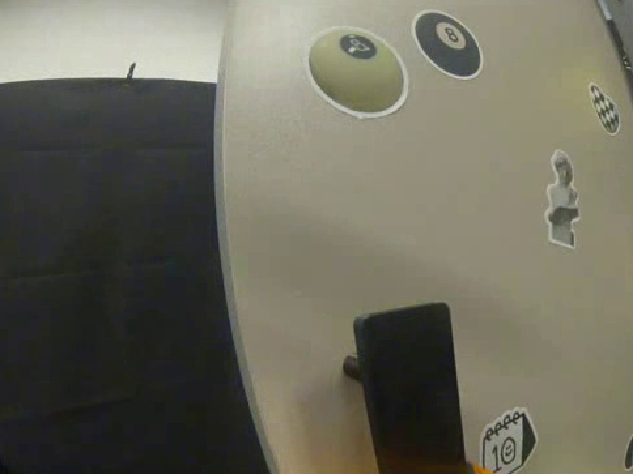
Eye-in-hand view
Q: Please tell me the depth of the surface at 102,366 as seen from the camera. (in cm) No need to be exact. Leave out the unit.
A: 65
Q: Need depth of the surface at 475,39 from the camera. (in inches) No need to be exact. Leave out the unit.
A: 8
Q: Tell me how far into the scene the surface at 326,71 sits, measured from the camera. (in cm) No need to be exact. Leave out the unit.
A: 15
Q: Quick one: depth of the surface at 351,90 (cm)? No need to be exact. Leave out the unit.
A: 15
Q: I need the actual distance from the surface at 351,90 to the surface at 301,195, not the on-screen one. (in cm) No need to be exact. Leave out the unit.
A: 5
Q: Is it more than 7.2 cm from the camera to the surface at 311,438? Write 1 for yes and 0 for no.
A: 1
